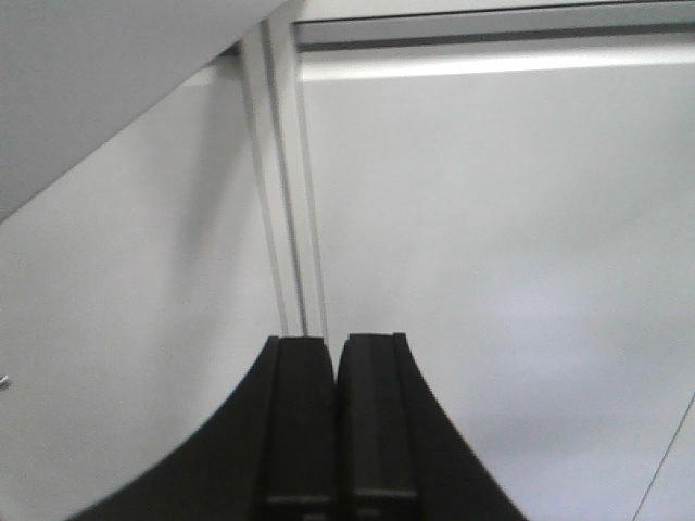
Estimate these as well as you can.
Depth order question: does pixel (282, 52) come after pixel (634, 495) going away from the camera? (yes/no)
No.
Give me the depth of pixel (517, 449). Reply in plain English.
65.7 cm from the camera.
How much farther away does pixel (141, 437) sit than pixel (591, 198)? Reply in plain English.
Close to 20.6 cm.
